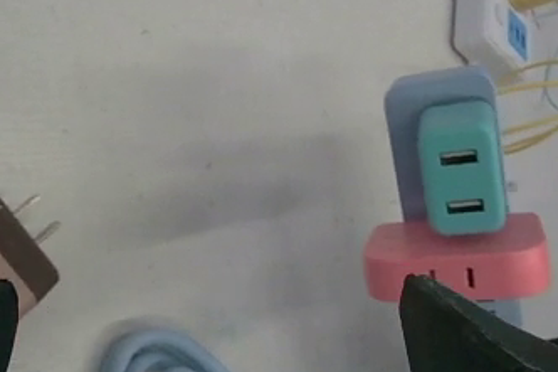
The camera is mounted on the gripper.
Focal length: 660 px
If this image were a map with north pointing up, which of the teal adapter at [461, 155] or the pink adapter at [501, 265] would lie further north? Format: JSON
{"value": "the teal adapter"}
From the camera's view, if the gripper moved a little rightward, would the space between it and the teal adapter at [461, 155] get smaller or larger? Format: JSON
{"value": "smaller"}
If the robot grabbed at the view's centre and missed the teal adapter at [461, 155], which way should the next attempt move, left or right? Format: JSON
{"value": "right"}
